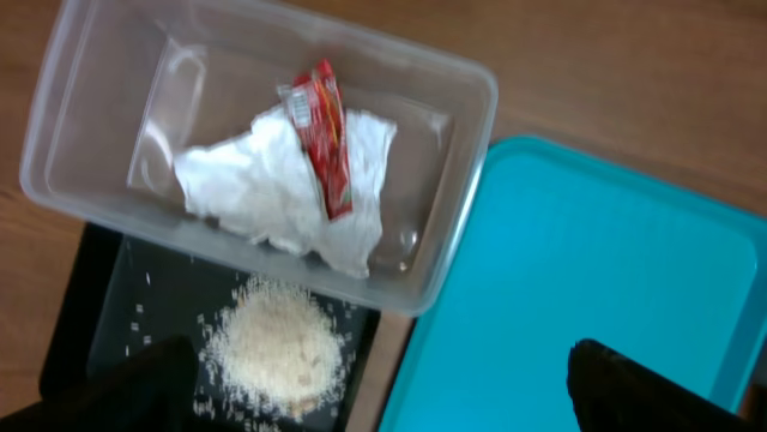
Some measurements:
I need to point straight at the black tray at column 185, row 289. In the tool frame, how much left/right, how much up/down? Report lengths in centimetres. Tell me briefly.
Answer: You'd move 19.3 cm to the left and 15.5 cm down.
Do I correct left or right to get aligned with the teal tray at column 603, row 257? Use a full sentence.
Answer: Relative to the gripper, the teal tray at column 603, row 257 is on the right.
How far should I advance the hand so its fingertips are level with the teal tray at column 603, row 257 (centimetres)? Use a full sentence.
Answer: Ignoring sideways offset, the teal tray at column 603, row 257 is ahead of the fingertips along the gripper's pointing direction by 24.6 cm.
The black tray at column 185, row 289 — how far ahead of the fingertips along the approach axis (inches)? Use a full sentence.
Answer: Along the gripper's pointing direction, the black tray at column 185, row 289 lies ahead of the fingertips by 9.2 in.
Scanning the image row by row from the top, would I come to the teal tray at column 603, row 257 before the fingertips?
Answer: Yes.
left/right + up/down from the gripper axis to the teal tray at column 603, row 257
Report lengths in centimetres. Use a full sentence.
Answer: Move the gripper 20.9 cm to the right and 12.5 cm down.
